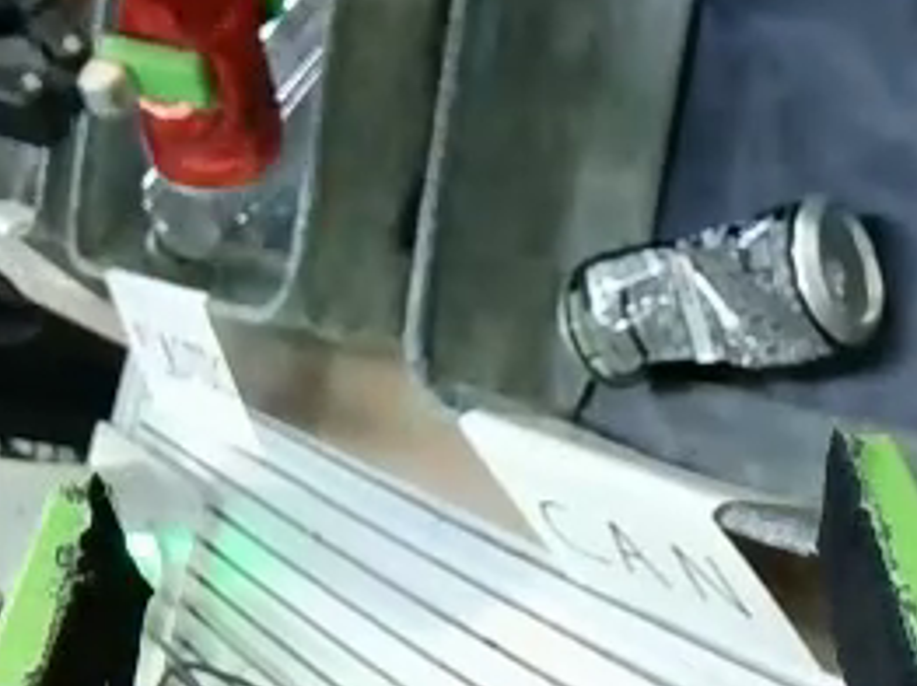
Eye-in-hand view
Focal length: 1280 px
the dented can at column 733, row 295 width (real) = 4.9 cm.
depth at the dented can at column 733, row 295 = 42.2 cm.
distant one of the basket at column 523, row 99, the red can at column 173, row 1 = The basket.
